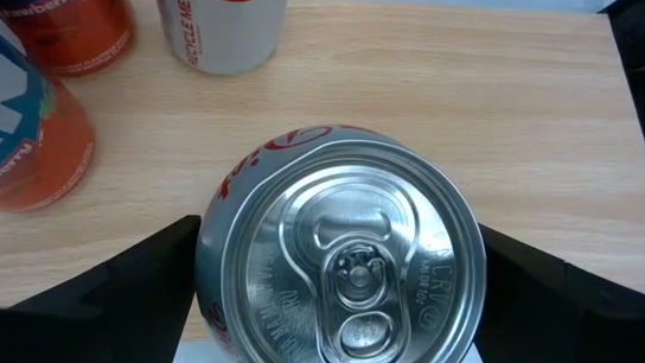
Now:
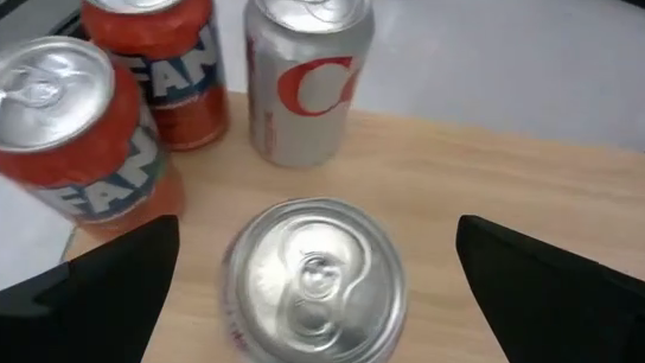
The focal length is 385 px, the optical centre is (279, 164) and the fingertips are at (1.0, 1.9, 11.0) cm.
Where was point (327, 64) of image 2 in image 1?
out of view
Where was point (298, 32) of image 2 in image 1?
out of view
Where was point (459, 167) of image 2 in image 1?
[419, 53]
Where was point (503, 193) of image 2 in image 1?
[469, 77]
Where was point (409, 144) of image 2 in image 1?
[359, 29]
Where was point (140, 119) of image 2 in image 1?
out of view
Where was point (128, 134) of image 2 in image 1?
out of view
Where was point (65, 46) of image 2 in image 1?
out of view
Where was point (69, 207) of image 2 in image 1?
out of view
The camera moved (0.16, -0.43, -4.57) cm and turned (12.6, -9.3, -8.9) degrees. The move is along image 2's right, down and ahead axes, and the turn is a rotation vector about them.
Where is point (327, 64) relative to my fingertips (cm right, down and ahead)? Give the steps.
Same point in image 1: out of view, so can't triangulate
Depth by eye: about 17.5 cm
Right of the camera = (x - centre x) * depth / focal length = (327 - 279) * 17.5 / 385 = 2.2 cm
Down from the camera = (y - centre y) * depth / focal length = (64 - 164) * 17.5 / 385 = -4.5 cm
Offset = (right, down, depth) - fingertips = (2.2, -4.5, 17.5) - (1.0, 1.9, 11.0) = (1.2, -6.4, 6.5) cm
Between the fingers? no
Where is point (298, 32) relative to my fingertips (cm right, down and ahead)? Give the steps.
Same point in image 1: out of view, so can't triangulate
Depth by eye: about 16.7 cm
Right of the camera = (x - centre x) * depth / focal length = (298 - 279) * 16.7 / 385 = 0.8 cm
Down from the camera = (y - centre y) * depth / focal length = (32 - 164) * 16.7 / 385 = -5.7 cm
Offset = (right, down, depth) - fingertips = (0.8, -5.7, 16.7) - (1.0, 1.9, 11.0) = (-0.2, -7.6, 5.7) cm
Between the fingers? no
